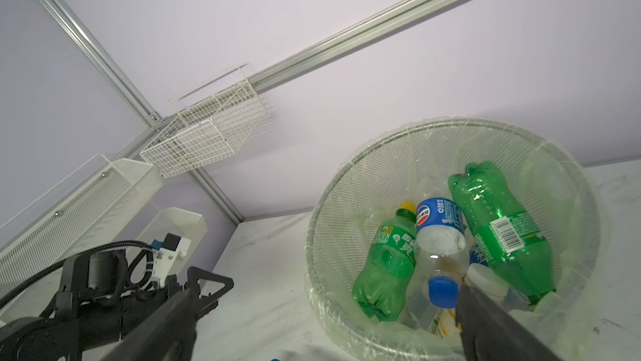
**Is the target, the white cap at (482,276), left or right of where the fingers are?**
Right

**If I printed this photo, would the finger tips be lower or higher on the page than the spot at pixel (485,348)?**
Higher

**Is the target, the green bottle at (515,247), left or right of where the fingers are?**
Right

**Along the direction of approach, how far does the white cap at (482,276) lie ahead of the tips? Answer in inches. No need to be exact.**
Approx. 6 inches

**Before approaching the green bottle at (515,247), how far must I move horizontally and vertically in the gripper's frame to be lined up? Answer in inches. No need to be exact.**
8 inches to the right, 5 inches down

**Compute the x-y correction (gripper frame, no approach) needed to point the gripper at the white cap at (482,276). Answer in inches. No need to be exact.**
7 inches to the right, 6 inches down

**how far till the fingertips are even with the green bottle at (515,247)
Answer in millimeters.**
Approx. 145 millimeters

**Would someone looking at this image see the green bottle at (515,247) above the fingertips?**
Yes

